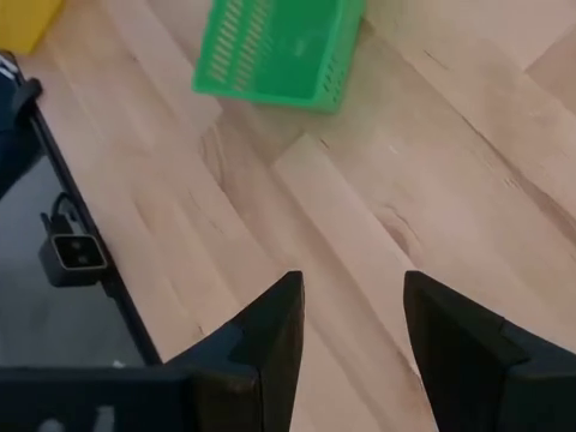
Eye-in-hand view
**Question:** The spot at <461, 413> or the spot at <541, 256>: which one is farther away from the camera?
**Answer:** The spot at <541, 256>.

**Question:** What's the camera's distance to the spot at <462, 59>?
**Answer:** Approximately 26.4cm.

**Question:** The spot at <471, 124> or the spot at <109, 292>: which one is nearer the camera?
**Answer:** The spot at <471, 124>.

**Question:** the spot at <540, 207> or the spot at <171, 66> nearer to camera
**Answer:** The spot at <540, 207>.

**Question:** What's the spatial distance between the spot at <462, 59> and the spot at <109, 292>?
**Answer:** Approximately 38.9cm.

